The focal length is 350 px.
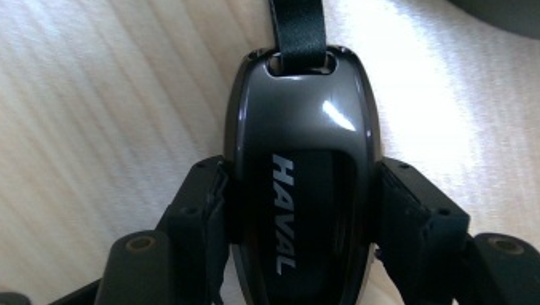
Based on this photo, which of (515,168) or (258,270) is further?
(515,168)

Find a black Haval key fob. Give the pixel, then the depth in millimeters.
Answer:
(299,187), 81 millimeters

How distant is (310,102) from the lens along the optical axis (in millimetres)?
77

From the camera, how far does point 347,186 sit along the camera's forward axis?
0.264 ft

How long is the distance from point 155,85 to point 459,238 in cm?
8.6

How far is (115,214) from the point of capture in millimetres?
114

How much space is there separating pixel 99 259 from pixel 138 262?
69mm

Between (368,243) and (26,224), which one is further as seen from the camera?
(26,224)

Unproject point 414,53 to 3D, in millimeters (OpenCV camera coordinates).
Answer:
(40, -28, 97)

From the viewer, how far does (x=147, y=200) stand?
0.112 m

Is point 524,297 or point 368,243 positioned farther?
point 368,243

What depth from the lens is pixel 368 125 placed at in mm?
78

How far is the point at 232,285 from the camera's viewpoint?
11.8 cm

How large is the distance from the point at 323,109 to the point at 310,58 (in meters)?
0.011

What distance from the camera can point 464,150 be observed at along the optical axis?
105 millimetres

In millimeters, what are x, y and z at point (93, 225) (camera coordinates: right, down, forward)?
(-59, 25, 115)

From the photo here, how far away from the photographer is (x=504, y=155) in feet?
0.347
